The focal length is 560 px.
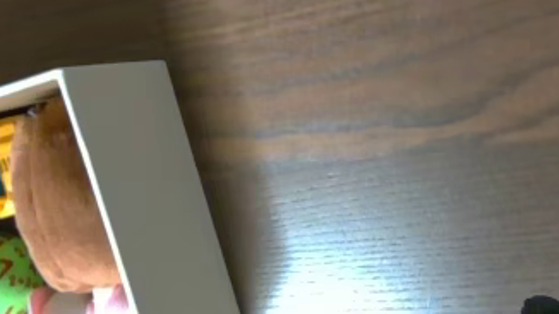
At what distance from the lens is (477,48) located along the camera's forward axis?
11.31 inches

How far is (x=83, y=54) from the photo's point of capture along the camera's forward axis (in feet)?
1.129

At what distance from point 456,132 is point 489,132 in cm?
1.6

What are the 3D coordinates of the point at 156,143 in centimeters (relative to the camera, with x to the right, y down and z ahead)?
(-6.7, -0.8, 29.9)

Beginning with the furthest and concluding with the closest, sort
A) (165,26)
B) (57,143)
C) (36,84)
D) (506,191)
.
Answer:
(165,26)
(506,191)
(57,143)
(36,84)

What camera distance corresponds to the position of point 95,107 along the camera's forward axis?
252 mm

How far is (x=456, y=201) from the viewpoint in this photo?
30.5cm

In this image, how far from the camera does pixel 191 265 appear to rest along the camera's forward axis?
0.994 ft

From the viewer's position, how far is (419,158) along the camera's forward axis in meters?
0.305

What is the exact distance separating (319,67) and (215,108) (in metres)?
0.067

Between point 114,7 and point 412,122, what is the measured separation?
0.624ft

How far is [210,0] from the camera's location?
31.8 centimetres

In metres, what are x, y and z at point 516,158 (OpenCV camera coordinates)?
(0.122, 0.001, 0.293)

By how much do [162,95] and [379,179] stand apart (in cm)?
13.2

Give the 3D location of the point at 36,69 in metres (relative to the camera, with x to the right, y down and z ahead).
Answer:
(-0.160, -0.057, 0.355)

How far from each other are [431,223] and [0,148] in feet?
0.814

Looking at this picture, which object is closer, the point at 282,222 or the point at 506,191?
the point at 506,191

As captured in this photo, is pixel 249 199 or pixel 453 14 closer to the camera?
pixel 453 14

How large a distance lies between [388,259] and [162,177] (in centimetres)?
13.4

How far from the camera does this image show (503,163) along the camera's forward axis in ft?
0.967

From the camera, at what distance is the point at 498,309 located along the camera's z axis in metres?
0.310

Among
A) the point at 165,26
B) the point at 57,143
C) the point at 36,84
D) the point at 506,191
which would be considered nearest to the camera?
the point at 36,84

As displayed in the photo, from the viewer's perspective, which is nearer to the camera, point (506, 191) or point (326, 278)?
point (506, 191)
